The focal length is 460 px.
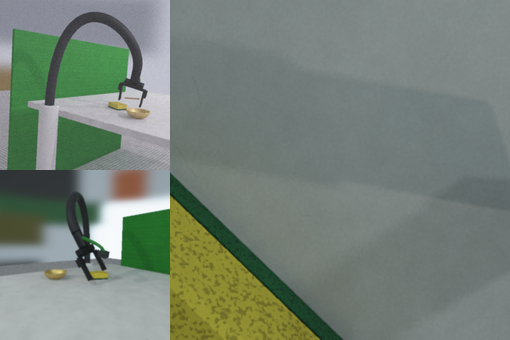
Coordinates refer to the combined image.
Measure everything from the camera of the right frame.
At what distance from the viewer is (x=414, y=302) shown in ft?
0.404

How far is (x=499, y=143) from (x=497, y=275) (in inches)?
1.37

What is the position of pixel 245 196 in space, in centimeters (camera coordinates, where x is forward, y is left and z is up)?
(13.1, 2.6, -0.8)

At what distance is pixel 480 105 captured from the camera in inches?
4.18

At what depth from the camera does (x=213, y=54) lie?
0.124 m

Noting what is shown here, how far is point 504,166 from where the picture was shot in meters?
0.108

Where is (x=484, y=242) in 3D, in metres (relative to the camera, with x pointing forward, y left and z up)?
(0.113, -0.037, -0.018)

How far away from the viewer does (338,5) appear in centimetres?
11.1

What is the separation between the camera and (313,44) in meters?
0.115

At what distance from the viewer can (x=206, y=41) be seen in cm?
12.4

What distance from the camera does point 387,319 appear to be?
0.416ft

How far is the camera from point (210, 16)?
122 millimetres

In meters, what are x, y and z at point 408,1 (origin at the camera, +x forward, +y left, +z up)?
(0.106, -0.016, 0.040)

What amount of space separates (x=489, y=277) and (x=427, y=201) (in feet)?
0.084
